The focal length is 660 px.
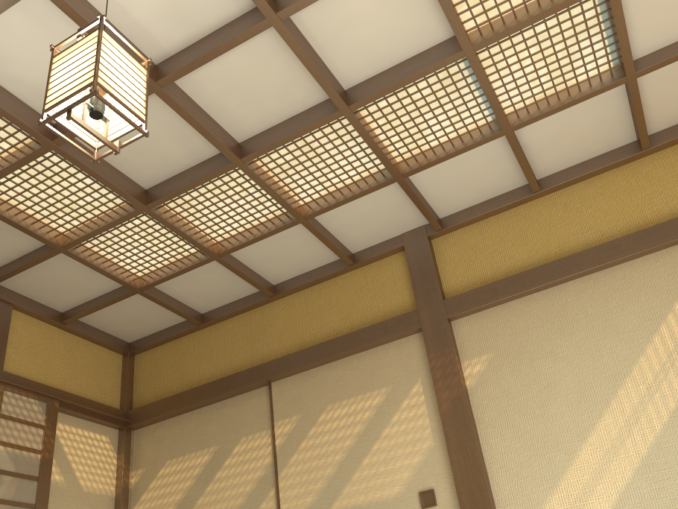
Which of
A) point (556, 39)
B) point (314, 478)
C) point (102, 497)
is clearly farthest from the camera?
point (102, 497)

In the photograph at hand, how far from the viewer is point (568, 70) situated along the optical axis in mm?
3723

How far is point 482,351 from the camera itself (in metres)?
4.28

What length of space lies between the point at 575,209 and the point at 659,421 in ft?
4.76

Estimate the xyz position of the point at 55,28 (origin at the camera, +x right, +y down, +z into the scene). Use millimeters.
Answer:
(-1341, -1068, 3129)

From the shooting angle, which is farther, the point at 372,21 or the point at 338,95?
the point at 338,95

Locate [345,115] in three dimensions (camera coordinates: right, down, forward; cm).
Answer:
(4, -77, 366)

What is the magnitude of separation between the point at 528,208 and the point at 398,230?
93cm

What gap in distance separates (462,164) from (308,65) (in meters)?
1.41

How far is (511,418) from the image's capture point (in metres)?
4.01

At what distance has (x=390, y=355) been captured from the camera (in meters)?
4.60

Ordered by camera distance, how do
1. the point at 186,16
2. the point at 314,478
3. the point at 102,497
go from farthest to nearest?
the point at 102,497 > the point at 314,478 > the point at 186,16

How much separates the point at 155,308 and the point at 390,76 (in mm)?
2896

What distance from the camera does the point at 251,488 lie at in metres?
4.70

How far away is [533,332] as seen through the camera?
13.7ft

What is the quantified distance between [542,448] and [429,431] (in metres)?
0.71

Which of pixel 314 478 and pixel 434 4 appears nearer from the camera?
pixel 434 4

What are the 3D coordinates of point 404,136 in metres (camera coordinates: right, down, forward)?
(0.39, -0.72, 4.01)

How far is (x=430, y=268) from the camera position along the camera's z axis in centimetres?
465

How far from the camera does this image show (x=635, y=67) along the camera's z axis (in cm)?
369

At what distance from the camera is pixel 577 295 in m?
4.14

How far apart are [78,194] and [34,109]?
0.69 meters

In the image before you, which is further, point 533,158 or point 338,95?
point 533,158
